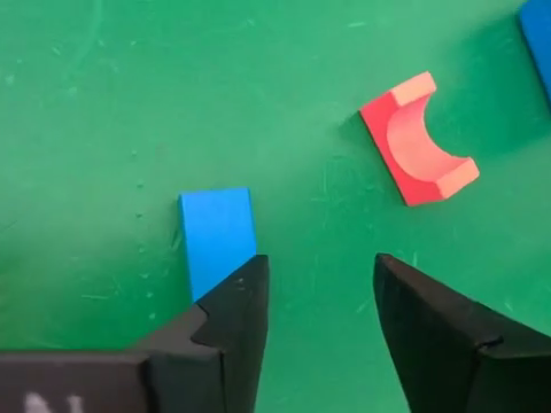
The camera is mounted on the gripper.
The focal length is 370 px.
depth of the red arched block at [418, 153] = 19.7 centimeters
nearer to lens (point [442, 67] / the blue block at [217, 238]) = the blue block at [217, 238]
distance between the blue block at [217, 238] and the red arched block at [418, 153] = 11.8 centimeters
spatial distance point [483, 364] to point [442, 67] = 22.0 centimeters
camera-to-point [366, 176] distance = 19.8 centimeters
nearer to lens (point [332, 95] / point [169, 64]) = point [169, 64]
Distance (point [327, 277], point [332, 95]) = 9.5 centimeters
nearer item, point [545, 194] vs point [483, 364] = point [483, 364]
